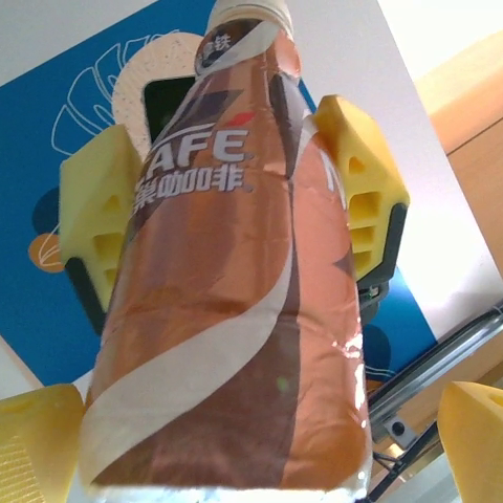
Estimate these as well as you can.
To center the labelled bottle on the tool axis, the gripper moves 0.5 centimetres left and 2.4 centimetres up.
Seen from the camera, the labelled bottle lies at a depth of 6.6 centimetres.
